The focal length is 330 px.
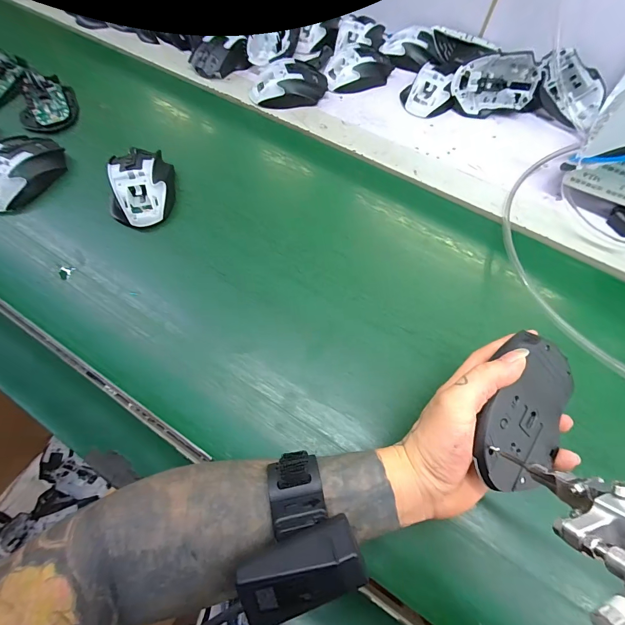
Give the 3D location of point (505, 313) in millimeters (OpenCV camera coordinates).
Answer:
(207, 1, 359)

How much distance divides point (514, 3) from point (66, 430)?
758mm

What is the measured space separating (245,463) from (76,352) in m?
0.221

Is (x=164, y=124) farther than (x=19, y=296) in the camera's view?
Yes

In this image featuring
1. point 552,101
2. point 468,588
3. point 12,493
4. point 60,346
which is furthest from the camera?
point 12,493

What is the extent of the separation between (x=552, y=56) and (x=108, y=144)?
2.046 feet

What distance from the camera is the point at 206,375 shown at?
32.8 centimetres

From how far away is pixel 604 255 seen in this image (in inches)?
15.36

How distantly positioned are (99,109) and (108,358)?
39.9cm

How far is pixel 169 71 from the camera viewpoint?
1.737 ft

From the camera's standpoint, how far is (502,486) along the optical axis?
0.218m

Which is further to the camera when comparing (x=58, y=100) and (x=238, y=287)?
(x=58, y=100)

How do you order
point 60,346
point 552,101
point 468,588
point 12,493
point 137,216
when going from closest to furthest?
1. point 468,588
2. point 60,346
3. point 137,216
4. point 552,101
5. point 12,493

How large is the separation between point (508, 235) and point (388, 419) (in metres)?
0.246

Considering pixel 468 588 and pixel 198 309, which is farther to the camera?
pixel 198 309

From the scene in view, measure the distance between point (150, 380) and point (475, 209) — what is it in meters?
0.427

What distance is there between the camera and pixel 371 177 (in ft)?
1.447

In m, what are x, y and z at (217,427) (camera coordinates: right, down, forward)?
(-0.088, 0.106, 0.307)

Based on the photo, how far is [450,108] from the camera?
1.637 feet

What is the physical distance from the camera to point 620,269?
1.255 ft

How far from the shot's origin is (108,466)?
28.1 centimetres

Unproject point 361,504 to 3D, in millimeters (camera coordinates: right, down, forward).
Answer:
(33, 128, 224)

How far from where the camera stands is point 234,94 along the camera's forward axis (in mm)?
508
